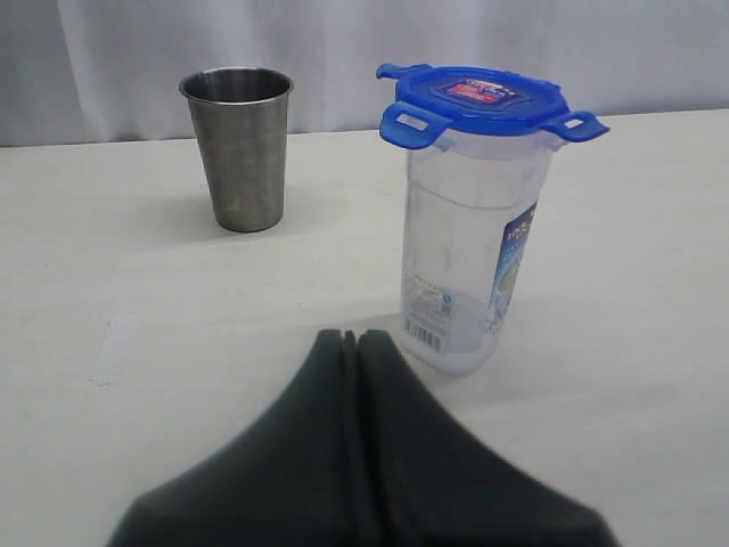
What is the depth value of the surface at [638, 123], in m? approximately 0.761 m
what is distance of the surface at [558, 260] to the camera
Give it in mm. approximately 485 mm
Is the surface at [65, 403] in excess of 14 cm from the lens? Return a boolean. true
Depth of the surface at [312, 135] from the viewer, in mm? approximately 696 mm
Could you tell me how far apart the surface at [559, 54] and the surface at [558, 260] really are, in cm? approximately 35.0 cm
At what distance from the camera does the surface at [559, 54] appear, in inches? approximately 28.0 in
